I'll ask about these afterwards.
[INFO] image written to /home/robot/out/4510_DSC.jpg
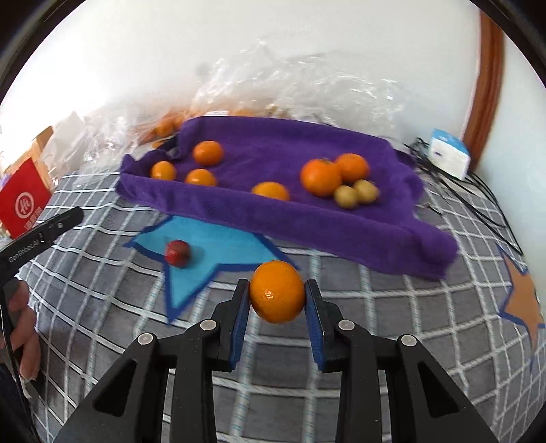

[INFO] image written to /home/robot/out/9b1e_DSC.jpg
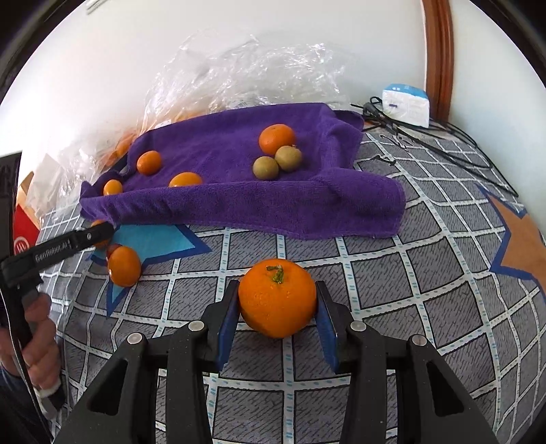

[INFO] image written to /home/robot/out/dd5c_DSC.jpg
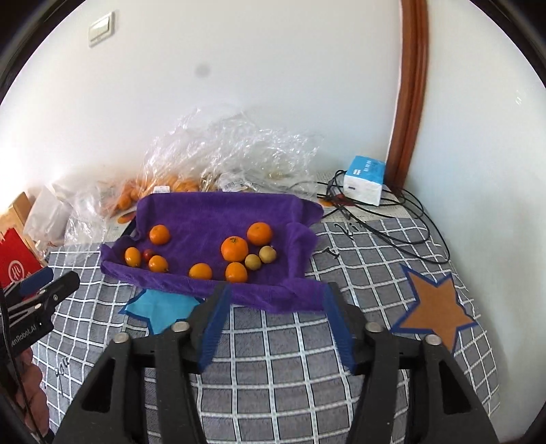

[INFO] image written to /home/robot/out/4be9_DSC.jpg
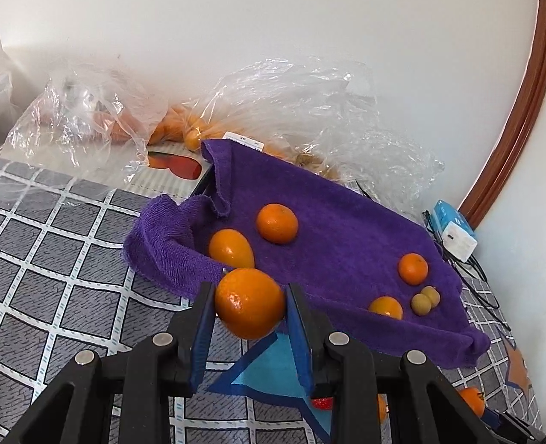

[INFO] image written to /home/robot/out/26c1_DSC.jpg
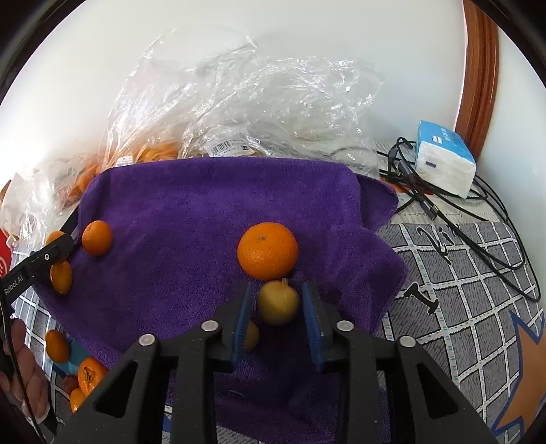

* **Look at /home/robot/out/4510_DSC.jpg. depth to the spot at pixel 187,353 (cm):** 5.8
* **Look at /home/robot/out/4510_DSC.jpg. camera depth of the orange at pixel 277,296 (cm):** 10.2
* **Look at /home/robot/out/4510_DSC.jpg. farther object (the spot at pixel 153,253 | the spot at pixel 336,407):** spot at pixel 153,253
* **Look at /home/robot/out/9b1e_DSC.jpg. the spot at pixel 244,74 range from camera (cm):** 31.9
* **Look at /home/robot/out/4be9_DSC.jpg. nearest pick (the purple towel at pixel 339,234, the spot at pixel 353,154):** purple towel at pixel 339,234
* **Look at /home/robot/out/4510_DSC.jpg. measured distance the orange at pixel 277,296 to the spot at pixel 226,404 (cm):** 8.0
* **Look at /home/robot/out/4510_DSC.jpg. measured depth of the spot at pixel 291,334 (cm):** 13.1
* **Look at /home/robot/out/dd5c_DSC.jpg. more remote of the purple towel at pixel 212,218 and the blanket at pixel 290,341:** purple towel
